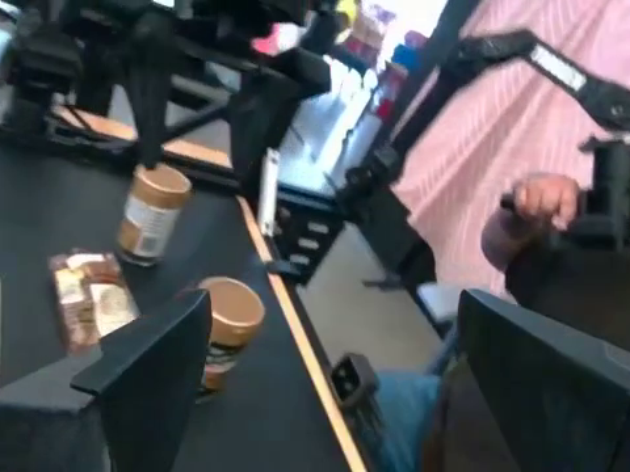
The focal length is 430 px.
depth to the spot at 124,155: 0.660m
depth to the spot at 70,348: 0.375m
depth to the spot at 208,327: 0.103m
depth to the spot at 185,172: 0.732m
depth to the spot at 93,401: 0.056m
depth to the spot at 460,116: 2.071m
